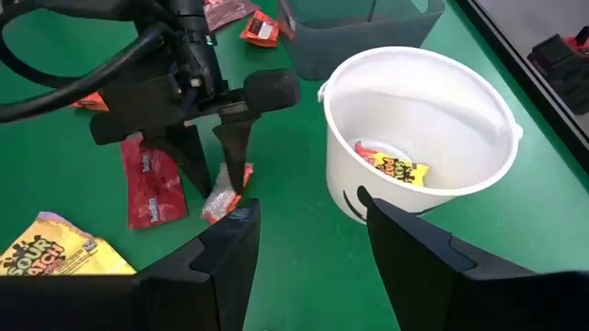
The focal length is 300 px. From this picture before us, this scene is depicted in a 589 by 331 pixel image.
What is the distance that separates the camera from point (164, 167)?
315 mm

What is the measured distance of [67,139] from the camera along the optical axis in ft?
1.084

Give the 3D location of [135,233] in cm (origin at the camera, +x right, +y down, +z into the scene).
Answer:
(-15.0, 6.7, 28.3)

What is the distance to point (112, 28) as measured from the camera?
17.13 inches

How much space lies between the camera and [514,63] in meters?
0.426

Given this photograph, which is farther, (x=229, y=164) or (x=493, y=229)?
(x=493, y=229)

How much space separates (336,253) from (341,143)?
12.5 centimetres

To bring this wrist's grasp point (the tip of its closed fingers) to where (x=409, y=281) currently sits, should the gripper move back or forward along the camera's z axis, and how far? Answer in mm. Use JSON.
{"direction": "back", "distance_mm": 30}

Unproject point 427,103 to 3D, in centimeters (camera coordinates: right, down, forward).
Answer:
(13.1, -5.9, 29.2)

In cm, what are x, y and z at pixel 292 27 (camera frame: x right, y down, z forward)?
(-0.2, -16.2, 35.5)

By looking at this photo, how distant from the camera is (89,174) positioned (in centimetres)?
31.0

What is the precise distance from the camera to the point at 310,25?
461mm

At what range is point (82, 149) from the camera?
1.067 ft

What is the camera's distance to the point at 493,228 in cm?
30.7

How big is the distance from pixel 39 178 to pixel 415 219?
0.369m

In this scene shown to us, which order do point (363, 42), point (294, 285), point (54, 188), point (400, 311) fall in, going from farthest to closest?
point (363, 42)
point (54, 188)
point (294, 285)
point (400, 311)

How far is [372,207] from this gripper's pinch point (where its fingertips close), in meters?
0.018

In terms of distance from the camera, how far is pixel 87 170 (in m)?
0.313

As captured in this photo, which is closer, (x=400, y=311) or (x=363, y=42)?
(x=400, y=311)

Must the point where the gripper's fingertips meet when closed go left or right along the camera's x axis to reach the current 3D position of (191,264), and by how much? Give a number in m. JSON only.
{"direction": "left", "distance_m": 0.031}

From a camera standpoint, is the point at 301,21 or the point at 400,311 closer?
the point at 400,311

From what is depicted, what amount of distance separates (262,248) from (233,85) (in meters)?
0.216

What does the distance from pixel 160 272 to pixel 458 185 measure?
0.265 meters

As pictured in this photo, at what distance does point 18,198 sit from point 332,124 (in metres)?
0.315

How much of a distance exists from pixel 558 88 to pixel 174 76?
1.709 meters

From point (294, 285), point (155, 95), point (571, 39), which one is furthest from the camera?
point (571, 39)

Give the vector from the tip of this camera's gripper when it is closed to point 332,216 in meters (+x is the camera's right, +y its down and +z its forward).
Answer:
(0.029, 0.035, 0.195)
